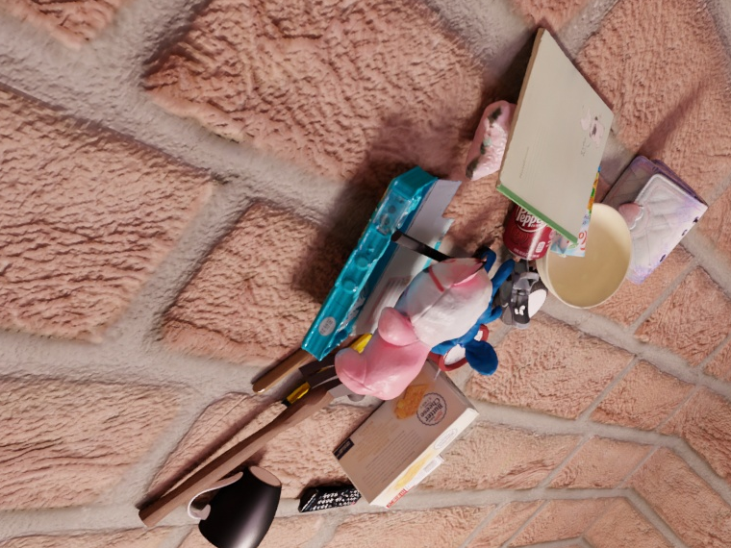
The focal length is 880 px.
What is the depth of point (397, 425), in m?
1.288
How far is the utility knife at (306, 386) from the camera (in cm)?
113.7
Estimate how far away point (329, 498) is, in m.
1.396
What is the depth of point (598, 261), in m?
1.229
